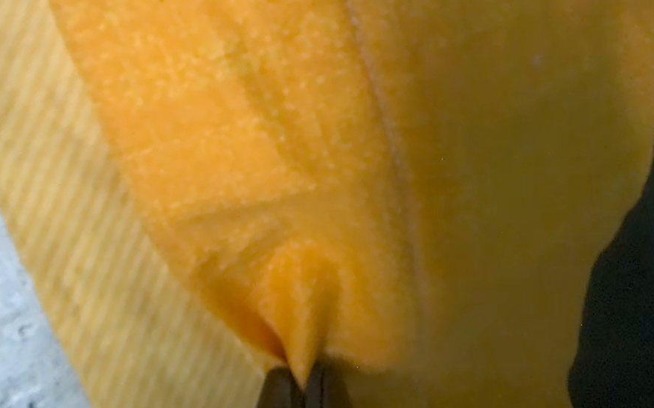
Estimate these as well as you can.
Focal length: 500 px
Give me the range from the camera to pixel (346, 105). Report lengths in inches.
Maybe 3.2in.

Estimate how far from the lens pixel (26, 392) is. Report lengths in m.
That's 0.088m.

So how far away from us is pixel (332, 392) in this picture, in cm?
Looks like 9.2cm.

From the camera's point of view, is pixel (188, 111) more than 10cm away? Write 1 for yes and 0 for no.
0

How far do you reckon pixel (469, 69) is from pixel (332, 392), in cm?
I'd say 5.7cm.

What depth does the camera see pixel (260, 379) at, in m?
I'd estimate 0.097m.

